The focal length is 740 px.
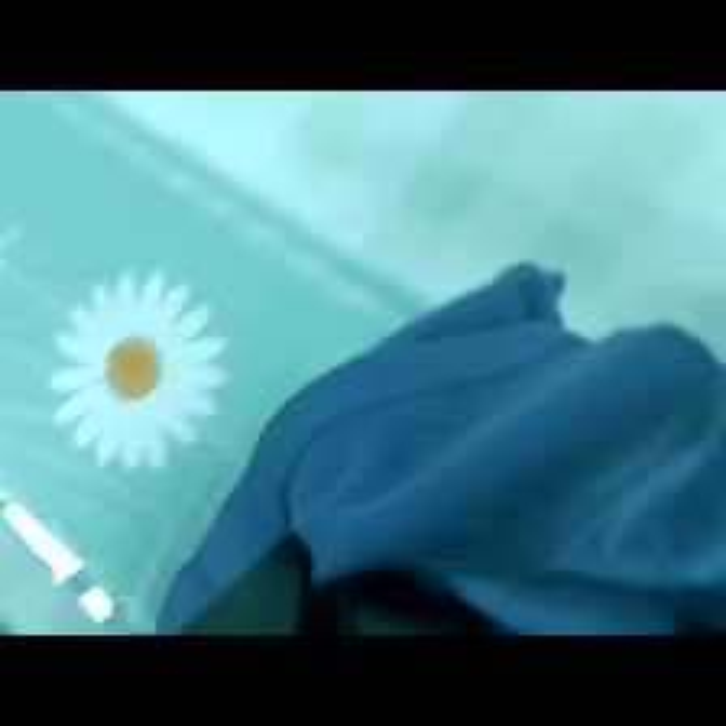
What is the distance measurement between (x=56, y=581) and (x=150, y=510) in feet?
0.253

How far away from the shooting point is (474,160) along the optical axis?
0.394m

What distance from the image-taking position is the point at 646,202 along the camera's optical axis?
361mm

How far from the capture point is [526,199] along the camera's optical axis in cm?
38.2

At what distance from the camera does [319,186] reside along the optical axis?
1.398 ft

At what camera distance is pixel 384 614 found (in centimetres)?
13.9

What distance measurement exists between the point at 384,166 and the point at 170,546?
24.9cm

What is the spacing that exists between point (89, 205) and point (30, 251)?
0.167 feet

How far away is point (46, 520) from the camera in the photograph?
468mm

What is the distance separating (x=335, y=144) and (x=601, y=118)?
142 millimetres

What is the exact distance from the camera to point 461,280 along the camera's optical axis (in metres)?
0.390

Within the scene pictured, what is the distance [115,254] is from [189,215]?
5.6 cm

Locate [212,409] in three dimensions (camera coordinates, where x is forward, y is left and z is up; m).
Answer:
(0.434, 0.060, -0.004)

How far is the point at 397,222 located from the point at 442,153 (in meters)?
0.043

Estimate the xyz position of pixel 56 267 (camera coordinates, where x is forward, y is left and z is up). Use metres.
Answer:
(0.483, 0.168, 0.089)

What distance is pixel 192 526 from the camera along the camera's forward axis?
16.96 inches

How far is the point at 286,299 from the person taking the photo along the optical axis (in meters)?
0.425

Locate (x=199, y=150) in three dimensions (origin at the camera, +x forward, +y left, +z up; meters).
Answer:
(0.457, 0.071, 0.155)
